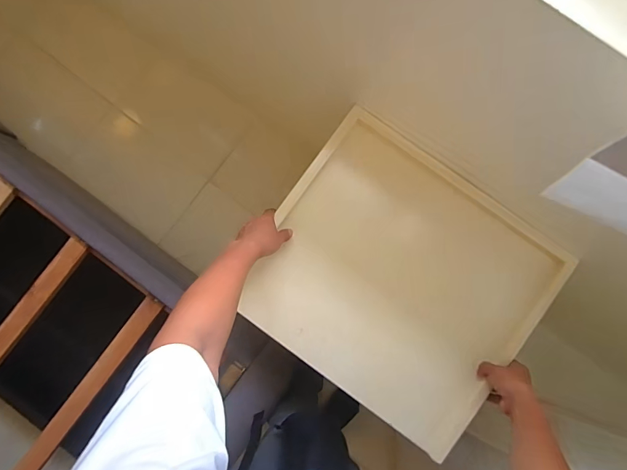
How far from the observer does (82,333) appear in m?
1.01

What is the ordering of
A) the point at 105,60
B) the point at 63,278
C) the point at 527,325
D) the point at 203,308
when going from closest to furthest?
the point at 203,308 → the point at 527,325 → the point at 63,278 → the point at 105,60

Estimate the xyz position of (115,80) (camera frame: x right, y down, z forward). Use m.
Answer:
(-0.670, -0.521, 1.319)

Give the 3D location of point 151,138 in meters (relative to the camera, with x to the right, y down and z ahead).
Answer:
(-0.581, -0.344, 1.387)

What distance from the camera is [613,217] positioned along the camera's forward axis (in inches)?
13.55

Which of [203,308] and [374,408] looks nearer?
[203,308]

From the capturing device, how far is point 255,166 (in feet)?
4.87

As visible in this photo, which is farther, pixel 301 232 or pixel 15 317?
pixel 15 317

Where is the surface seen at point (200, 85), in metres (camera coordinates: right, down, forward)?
(-0.400, -0.524, 1.378)

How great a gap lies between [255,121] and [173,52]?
347mm

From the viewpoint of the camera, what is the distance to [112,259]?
896 millimetres

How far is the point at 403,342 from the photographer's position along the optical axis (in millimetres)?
671

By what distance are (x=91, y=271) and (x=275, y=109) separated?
0.84 meters

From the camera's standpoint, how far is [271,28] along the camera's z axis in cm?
138.7

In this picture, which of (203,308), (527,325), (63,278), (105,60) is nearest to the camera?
(203,308)

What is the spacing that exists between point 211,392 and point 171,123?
1274mm

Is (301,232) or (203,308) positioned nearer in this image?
(203,308)

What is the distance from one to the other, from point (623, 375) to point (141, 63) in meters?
1.73

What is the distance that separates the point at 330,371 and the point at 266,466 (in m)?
0.18

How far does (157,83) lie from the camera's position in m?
1.35

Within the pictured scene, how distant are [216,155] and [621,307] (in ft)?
4.34

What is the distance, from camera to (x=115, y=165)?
138.1 centimetres

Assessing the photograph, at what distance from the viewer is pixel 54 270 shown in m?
0.90
